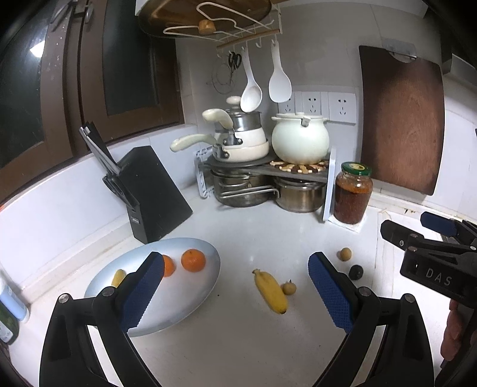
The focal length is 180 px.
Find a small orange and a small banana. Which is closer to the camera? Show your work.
Small orange: pixel (193, 260), depth: about 32.5 cm
Small banana: pixel (269, 288), depth: about 27.0 cm
Comparison: 27.0 < 32.5
Closer: small banana
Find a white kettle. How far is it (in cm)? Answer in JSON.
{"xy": [300, 139], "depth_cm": 40.2}
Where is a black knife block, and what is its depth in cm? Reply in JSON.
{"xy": [156, 206], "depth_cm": 41.7}
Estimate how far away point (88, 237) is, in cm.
37.0
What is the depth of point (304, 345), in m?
0.187
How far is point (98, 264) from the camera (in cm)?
36.0
